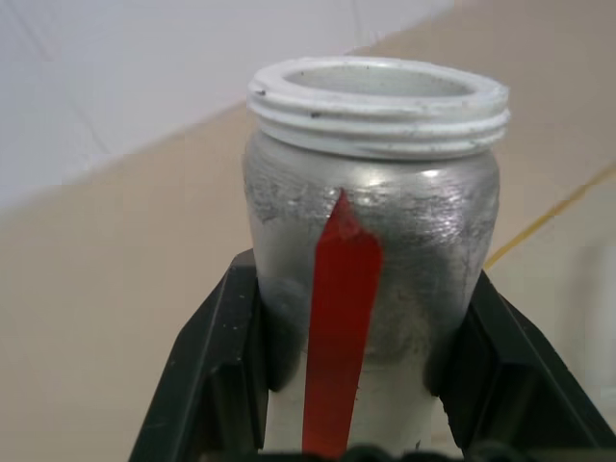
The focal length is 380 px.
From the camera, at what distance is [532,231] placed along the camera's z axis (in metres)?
0.255

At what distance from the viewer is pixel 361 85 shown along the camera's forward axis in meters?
0.076

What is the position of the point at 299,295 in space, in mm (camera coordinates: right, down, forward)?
(-1, 10, 62)

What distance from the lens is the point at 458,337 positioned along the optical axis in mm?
69

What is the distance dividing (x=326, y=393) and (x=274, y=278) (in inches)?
0.90

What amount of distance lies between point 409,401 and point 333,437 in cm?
1.6

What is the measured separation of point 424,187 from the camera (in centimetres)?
5.4

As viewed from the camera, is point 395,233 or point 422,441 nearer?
point 395,233

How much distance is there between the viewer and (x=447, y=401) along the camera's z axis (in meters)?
0.075

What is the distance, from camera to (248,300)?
6.8 cm

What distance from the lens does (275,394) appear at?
0.077 metres

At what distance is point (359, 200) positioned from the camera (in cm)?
5.4

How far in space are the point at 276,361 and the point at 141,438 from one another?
2.6 cm

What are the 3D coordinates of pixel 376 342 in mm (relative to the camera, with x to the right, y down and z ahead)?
(11, 18, 62)

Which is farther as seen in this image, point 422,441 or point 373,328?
point 422,441

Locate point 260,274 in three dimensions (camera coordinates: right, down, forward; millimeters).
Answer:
(-8, 7, 67)

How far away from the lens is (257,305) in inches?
2.73

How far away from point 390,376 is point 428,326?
0.012 m

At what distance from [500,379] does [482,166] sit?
34mm
